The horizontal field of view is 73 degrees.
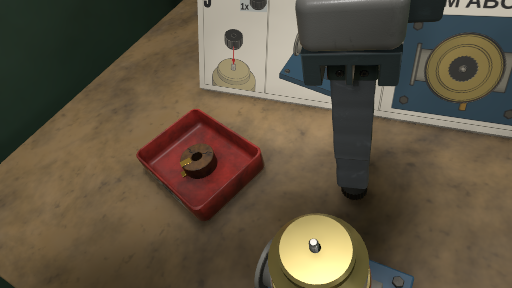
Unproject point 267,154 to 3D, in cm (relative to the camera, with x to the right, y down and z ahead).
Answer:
(1.4, 1.3, 41.7)

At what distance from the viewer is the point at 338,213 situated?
0.347 meters

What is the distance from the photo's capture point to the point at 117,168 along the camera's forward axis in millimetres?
453

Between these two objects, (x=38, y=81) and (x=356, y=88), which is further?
(x=38, y=81)

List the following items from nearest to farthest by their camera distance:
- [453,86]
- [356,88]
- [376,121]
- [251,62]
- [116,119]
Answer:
[356,88]
[453,86]
[376,121]
[251,62]
[116,119]

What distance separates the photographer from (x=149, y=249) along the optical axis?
0.364 m

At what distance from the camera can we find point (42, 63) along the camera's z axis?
0.636 metres

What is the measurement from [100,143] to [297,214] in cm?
30.7

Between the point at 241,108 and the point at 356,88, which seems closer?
the point at 356,88

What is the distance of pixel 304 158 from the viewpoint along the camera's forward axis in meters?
0.401

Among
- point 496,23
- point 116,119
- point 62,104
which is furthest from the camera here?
point 62,104

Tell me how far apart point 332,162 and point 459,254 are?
14.8 centimetres

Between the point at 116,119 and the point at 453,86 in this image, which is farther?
the point at 116,119

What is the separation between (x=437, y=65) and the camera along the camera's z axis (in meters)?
0.368

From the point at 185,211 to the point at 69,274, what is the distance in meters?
0.135

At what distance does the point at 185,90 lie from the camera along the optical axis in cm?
53.5

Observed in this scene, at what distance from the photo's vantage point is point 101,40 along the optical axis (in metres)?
0.728

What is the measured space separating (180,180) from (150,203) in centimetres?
4.3

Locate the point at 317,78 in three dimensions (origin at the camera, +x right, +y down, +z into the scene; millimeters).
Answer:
(31, -33, 176)

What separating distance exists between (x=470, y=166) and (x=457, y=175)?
1.8cm

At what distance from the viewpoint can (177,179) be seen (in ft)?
1.364

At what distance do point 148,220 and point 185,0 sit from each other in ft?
1.757

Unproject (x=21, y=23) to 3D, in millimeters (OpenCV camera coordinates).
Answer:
(-401, -206, 590)
